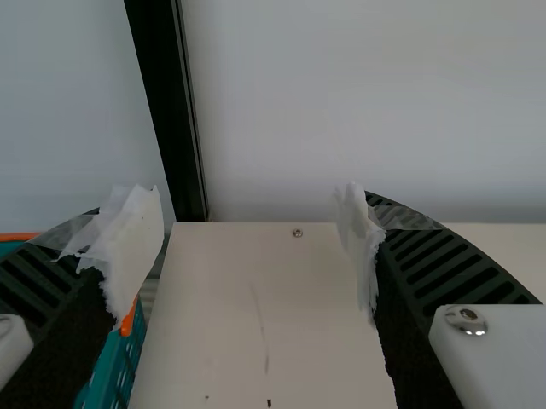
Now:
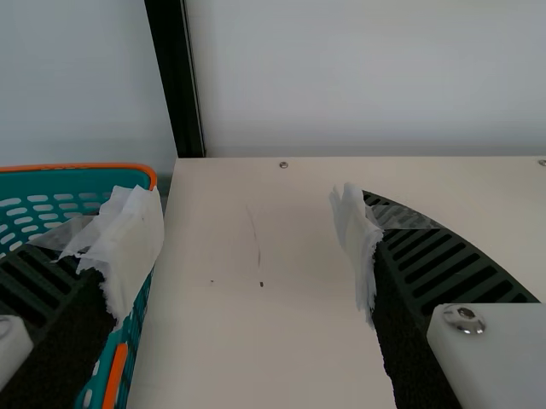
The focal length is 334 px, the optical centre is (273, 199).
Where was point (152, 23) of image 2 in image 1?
[145, 74]
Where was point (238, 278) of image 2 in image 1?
[241, 389]
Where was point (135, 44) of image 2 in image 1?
[128, 93]
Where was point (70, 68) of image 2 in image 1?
[54, 118]
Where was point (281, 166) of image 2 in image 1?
[294, 234]
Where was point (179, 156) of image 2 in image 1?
[177, 219]
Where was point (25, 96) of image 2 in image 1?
[3, 147]
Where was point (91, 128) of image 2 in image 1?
[79, 181]
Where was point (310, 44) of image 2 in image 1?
[332, 95]
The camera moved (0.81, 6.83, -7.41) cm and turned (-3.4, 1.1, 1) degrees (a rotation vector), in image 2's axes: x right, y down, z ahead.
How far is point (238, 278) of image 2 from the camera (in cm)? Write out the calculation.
In image 1: (241, 389)
Lens distortion: small
With the camera's turn undone = (241, 389) rotated by (3.4, -1.1, -1) degrees = (239, 364)
Parallax in y = 364 - 278 = 86 px
Pixels from centre = 364 - 199 = 165 px
Depth = (focal length * move down - pixels from centre * move ahead) / parallax = (334 * 6.83 - 165 * (-7.41)) / 86 = (2281.22 - (-1222.65)) / 86 = 3503.87 / 86 = 40.7 cm
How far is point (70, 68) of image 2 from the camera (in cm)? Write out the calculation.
In image 1: (54, 118)
Lens distortion: small
With the camera's turn undone = (54, 118) rotated by (3.4, -1.1, -1) degrees = (39, 100)
Parallax in y = 100 - 68 = 32 px
Pixels from centre = 100 - 199 = -99 px
Depth = (focal length * move down - pixels from centre * move ahead) / parallax = (334 * 6.83 - (-99) * (-7.41)) / 32 = (2281.22 - 733.59) / 32 = 1547.63 / 32 = 48.4 cm
